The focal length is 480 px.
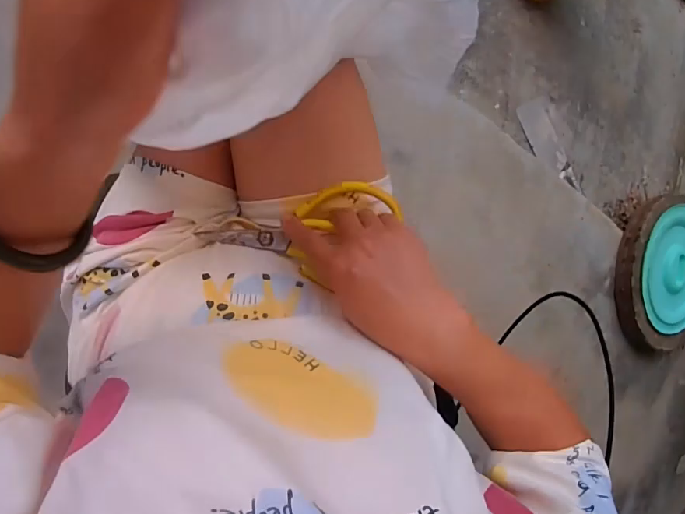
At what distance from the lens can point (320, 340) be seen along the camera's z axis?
0.37m

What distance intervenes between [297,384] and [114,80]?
0.806 ft

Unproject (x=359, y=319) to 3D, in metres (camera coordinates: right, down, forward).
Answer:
(0.013, 0.048, 0.365)

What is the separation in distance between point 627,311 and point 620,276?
0.10 m

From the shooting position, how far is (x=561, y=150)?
1170mm

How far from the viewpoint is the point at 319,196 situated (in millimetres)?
428

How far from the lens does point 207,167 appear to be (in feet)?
1.47

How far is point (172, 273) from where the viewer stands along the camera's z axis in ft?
1.29

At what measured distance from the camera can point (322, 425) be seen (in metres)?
0.28

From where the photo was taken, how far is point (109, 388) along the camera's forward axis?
26.0cm

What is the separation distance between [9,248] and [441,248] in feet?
2.98

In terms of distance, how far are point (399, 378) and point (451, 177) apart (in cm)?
76.1

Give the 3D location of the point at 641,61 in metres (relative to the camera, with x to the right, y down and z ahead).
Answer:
(1.030, -0.600, 1.274)

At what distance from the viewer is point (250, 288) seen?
0.39 m

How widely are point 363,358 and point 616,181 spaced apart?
4.028 feet

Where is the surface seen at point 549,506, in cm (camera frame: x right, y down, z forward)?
(15.4, 18.2, 28.9)

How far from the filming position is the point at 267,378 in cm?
31.7
